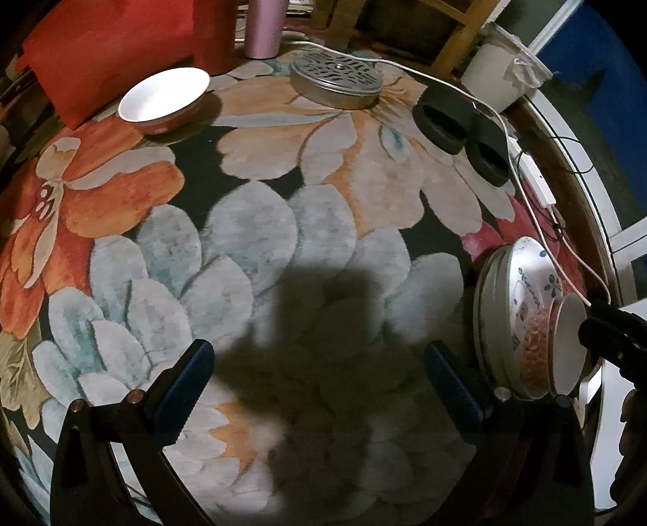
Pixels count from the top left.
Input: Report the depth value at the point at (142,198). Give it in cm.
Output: About 19 centimetres.
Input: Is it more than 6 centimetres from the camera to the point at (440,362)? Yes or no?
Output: Yes
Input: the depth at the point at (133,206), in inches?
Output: Roughly 7 inches from the viewpoint.
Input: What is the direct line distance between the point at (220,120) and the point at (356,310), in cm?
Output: Around 26 centimetres.
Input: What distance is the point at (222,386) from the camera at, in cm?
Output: Roughly 16 centimetres.
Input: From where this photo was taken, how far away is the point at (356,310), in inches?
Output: It's 8 inches away.
